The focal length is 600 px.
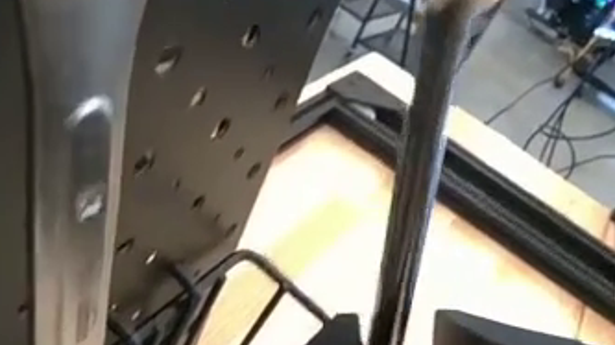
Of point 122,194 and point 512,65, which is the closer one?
point 122,194

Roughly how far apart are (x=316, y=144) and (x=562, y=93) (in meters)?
3.032

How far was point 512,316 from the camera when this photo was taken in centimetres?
43.0

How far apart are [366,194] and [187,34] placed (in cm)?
36.6

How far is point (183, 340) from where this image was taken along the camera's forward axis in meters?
0.219

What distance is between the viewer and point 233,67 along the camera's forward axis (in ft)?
0.462

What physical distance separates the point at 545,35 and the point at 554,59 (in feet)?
0.670

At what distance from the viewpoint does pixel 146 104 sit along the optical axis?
121mm

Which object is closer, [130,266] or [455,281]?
[130,266]

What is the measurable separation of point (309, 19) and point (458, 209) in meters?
0.376

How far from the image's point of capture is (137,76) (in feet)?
0.374

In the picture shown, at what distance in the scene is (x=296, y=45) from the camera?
160 millimetres

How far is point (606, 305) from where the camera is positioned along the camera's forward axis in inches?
18.30

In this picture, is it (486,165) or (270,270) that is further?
(486,165)

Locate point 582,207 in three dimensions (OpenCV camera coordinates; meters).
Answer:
(0.278, 0.035, 0.587)

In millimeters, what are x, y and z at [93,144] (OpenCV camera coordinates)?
(-30, -4, 88)

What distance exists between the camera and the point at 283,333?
343mm
